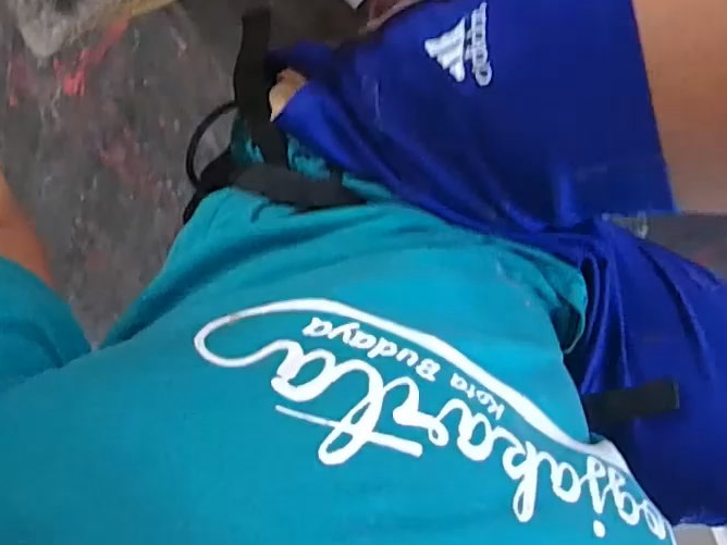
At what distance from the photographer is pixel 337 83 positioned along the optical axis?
0.402 metres

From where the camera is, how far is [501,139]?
12.98 inches

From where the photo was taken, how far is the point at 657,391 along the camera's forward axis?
47.3cm

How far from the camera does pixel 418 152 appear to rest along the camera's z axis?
1.226 ft

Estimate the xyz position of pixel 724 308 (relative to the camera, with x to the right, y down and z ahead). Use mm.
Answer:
(287, 41, 481)

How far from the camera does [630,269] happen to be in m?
0.514

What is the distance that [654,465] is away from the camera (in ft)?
1.564

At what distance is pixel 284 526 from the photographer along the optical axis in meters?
0.192

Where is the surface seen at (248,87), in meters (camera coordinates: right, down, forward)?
(-0.080, -0.128, 0.450)

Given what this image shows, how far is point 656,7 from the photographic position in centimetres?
23.9

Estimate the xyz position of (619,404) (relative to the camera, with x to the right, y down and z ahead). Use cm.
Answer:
(19.4, 10.7, 48.1)

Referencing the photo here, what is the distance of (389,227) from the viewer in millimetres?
375
